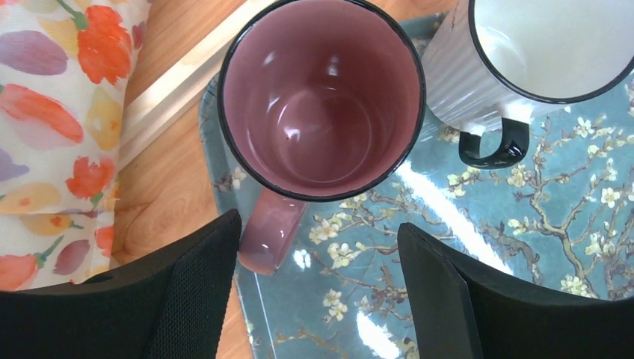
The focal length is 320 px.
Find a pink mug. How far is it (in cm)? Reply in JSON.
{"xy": [322, 80], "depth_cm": 17.3}
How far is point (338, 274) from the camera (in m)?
0.250
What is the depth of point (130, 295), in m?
0.064
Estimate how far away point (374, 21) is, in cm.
13.3
